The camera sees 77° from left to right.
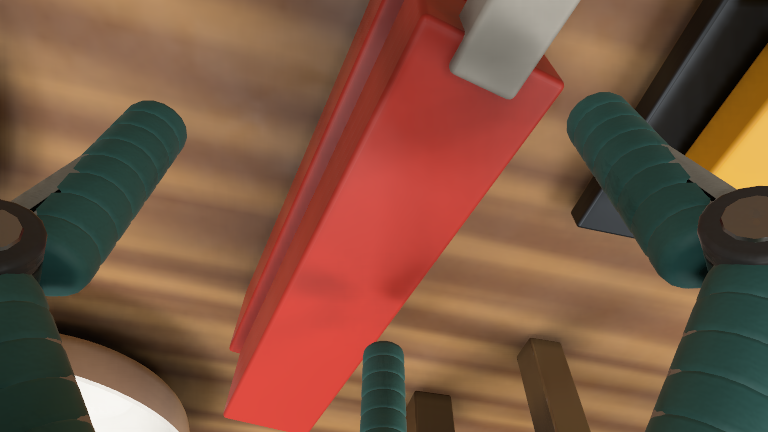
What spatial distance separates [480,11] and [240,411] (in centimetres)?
20.6

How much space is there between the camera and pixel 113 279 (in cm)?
29.8

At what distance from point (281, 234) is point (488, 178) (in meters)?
0.10

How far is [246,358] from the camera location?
0.733ft

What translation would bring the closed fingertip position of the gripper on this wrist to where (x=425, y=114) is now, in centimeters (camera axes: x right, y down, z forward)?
(1.3, -2.9, 0.4)

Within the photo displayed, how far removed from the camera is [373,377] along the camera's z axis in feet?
0.49

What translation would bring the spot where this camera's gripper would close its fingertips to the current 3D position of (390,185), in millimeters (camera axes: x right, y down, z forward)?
(3, -10, 20)

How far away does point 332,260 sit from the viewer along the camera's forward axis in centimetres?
17.0

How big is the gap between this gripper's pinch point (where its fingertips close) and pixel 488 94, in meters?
0.04

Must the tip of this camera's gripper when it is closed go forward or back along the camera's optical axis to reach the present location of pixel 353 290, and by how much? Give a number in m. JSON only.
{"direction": "forward", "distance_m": 0.049}

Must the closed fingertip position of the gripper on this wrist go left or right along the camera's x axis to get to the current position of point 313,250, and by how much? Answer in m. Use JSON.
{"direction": "left", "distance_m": 0.023}

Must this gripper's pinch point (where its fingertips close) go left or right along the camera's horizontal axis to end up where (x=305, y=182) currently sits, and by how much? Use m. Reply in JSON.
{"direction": "left", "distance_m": 0.031}

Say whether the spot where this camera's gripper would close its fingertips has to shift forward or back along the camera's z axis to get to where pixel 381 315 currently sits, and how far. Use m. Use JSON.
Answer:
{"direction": "forward", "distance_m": 0.058}

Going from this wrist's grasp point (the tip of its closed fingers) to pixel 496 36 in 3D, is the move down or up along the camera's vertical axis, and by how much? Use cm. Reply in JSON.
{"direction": "up", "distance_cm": 4.4}

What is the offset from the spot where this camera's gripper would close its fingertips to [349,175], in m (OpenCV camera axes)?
(-0.009, -0.013, 0.017)

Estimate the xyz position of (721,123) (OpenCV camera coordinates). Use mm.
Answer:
(135, -37, 194)

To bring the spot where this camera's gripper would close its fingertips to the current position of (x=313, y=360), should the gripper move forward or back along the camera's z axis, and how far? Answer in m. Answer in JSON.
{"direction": "forward", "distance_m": 0.077}

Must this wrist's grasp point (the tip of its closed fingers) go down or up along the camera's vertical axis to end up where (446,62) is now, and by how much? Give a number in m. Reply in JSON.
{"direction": "up", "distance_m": 0.040}

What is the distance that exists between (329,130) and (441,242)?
0.06m

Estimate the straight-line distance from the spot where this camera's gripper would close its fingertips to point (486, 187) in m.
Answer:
0.04
